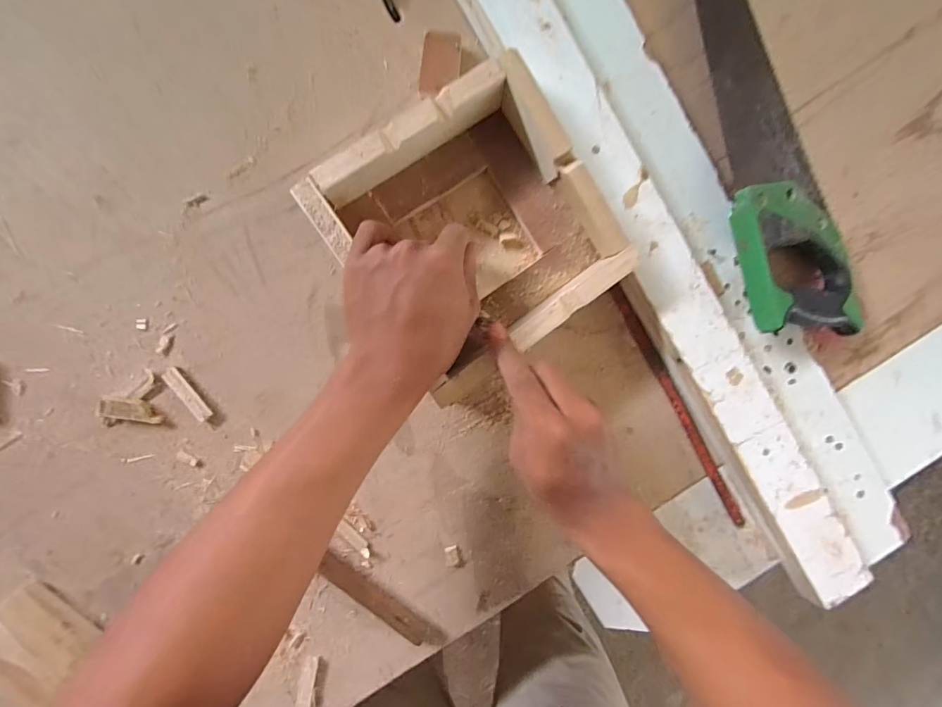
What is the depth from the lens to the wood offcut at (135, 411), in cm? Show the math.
Opposite edges: (98, 411), (164, 416)
Real span across the line of sight ≈ 5.8 cm
Span in the image = √((164 − 98)² + (416 − 411)²) = 66 px
Focal length ≈ 440 px
Depth = focal length × real span / span in the image = 440 × 5.8 / 66 = 38.7 cm
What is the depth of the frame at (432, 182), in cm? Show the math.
Opposite edges: (398, 112), (552, 330)
Real span across the line of sight ≈ 22.0 cm
Span in the image = √((552 − 398)² + (330 − 112)²) = 267 px
Depth = focal length × real span / span in the image = 440 × 22.0 / 267 = 36.3 cm
